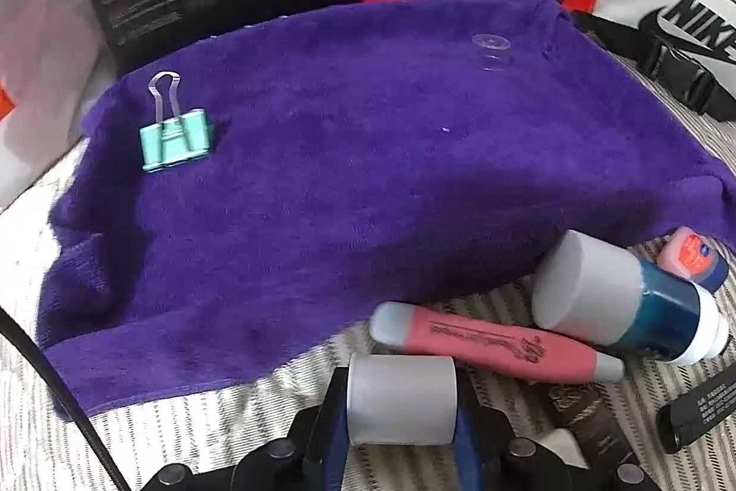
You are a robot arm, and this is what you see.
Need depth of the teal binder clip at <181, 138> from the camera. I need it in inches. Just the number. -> 6.5
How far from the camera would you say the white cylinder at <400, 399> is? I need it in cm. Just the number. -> 9.9
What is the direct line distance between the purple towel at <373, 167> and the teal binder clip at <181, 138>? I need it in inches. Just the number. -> 4.4
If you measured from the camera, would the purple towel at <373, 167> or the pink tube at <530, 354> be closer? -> pink tube
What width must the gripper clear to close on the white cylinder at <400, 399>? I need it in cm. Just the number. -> 3.1
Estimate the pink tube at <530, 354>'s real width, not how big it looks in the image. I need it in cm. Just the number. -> 1.5
